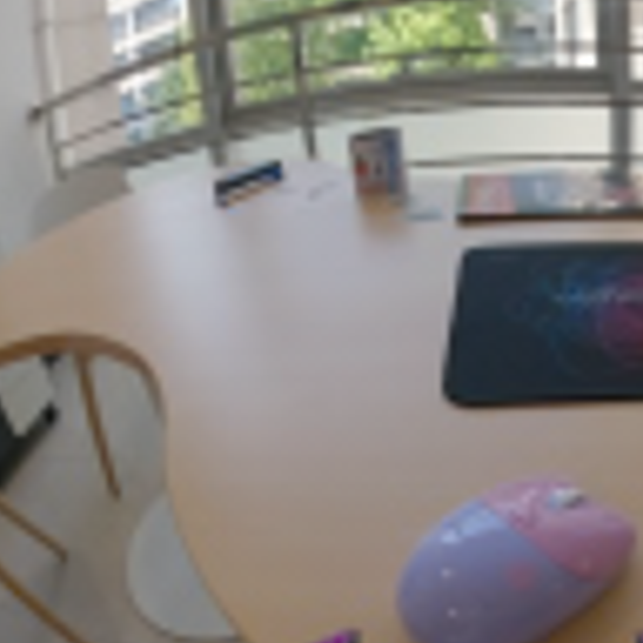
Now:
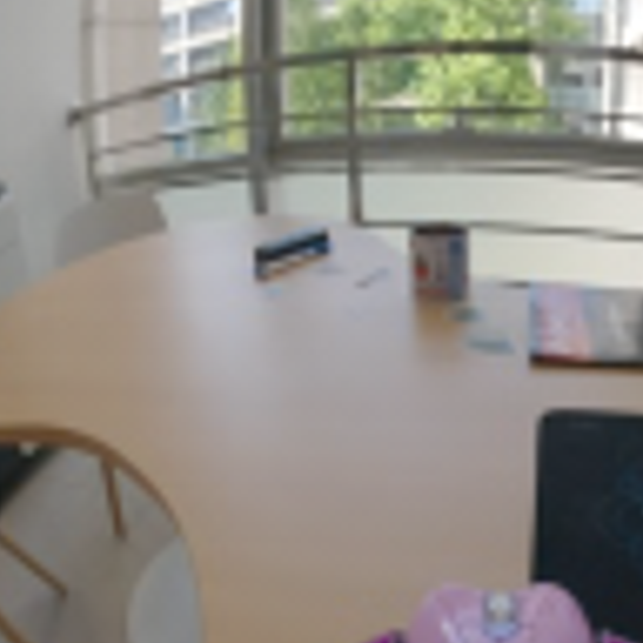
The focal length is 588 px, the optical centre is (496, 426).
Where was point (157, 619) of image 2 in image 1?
[154, 564]
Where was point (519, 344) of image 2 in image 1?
[448, 212]
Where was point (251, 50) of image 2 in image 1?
[199, 28]
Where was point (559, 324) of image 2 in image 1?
[485, 195]
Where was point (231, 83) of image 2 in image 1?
[183, 60]
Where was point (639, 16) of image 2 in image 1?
out of view
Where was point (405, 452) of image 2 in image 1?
[343, 289]
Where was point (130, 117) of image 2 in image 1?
[88, 107]
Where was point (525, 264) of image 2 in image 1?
hidden
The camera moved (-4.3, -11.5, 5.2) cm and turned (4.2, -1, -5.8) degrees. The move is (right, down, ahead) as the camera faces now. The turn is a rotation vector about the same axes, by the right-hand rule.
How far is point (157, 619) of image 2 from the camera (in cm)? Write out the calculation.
In image 1: (154, 564)
Lens distortion: too large to triangulate
Estimated depth ≈ 114.5 cm
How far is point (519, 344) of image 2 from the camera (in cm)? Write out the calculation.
In image 1: (448, 212)
Lens distortion: too large to triangulate
Estimated depth ≈ 60.0 cm
